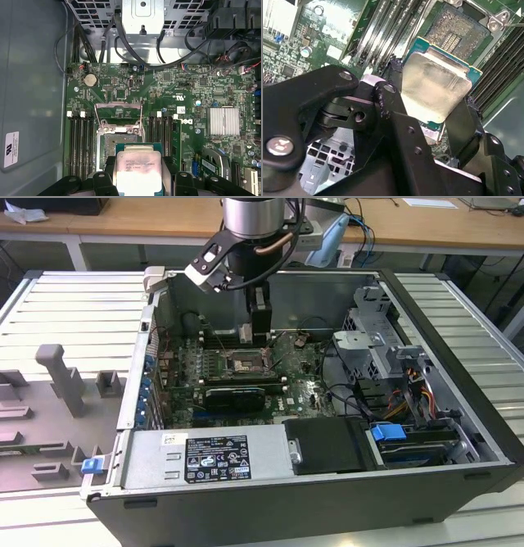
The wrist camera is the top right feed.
Depth check: which is nearer the camera, the spot at (521,166) or the cpu at (435,85)?
The spot at (521,166)

For this image, is the camera closer to the spot at (437,111) or not, when compared with the spot at (352,78)? Write 1 for yes and 0 for no.
0

Distance of the spot at (410,41) from the lens? Say it as you would aloud.
Twenty-three centimetres

